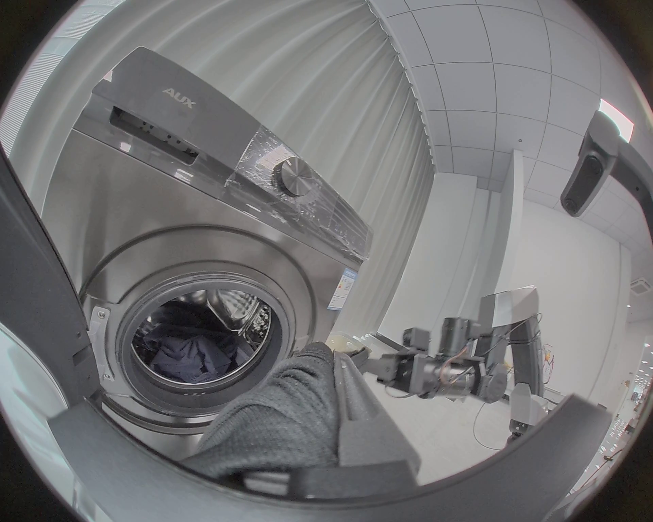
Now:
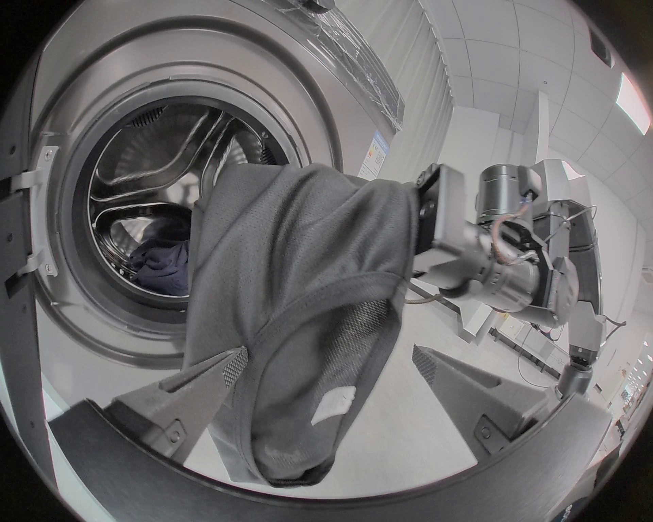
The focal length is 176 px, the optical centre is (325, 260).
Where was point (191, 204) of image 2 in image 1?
[198, 302]
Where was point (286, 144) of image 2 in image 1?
[275, 304]
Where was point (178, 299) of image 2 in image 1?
[193, 386]
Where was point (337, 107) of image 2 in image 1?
[313, 268]
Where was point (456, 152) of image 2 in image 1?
[437, 218]
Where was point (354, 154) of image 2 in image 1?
[326, 292]
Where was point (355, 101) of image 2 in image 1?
[327, 258]
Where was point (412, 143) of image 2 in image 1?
[394, 218]
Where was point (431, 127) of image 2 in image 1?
[412, 199]
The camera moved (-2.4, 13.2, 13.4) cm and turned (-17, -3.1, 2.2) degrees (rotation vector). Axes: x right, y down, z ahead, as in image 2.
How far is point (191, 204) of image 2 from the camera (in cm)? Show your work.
Match in image 1: (198, 302)
Lens distortion: too large to triangulate
Estimated depth ~ 35.7 cm
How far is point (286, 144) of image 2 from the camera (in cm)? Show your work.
Match in image 1: (275, 304)
Lens distortion: too large to triangulate
Estimated depth ~ 19.0 cm
